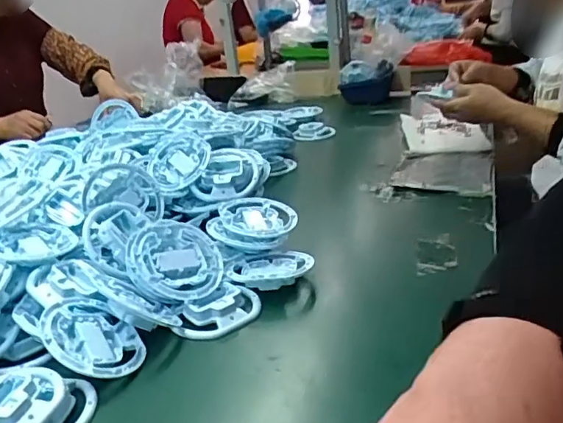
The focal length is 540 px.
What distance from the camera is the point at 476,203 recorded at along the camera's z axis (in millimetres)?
819

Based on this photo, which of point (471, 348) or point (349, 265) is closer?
point (471, 348)

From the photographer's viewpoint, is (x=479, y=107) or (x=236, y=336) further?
(x=479, y=107)

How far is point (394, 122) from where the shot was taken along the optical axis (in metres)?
1.28

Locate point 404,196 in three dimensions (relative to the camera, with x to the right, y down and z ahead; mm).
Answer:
(194, -24, 867)

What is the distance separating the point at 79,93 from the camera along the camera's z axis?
1.61 metres

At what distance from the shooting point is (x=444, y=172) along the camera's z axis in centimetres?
92.6

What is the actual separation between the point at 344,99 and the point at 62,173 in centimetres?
73.8

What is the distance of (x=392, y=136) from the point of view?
1.24 m

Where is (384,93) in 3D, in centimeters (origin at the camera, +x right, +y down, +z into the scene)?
(27.0, -30.9, 144.0)

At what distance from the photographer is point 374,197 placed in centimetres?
87.5

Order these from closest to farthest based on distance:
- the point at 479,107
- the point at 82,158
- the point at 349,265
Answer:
the point at 349,265, the point at 479,107, the point at 82,158

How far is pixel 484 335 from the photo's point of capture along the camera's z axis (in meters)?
0.26

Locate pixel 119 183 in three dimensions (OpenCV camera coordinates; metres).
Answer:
(-0.216, -0.038, 0.711)

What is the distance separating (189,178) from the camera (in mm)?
787

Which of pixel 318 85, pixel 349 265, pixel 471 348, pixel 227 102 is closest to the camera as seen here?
pixel 471 348

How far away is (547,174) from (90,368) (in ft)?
2.83

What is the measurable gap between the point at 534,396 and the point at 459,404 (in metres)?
0.03

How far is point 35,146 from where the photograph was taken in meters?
1.04

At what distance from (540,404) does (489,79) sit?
0.96 meters

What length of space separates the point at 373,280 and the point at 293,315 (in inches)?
7.71

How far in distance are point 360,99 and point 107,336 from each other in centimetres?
101.6

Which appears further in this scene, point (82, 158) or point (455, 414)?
point (82, 158)
